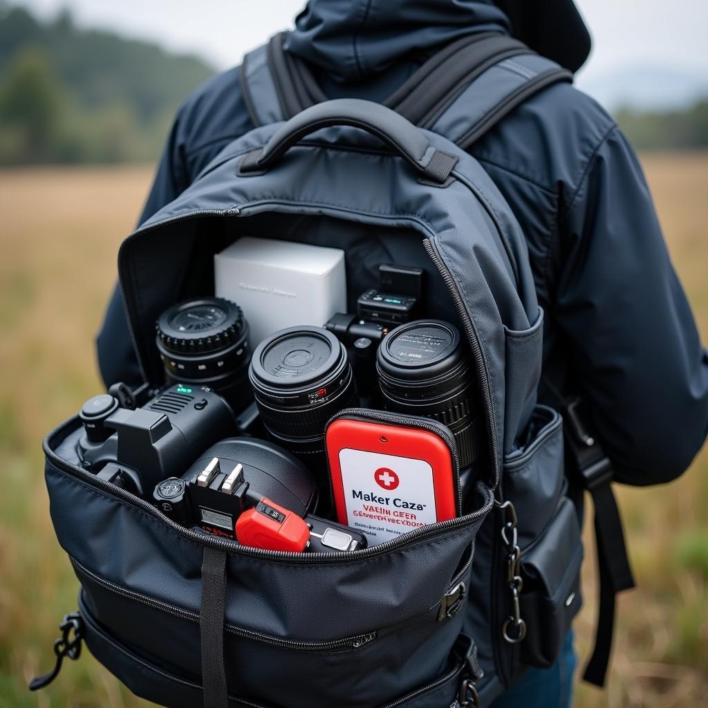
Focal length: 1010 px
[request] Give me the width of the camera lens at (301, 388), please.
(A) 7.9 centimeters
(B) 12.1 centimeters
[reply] A
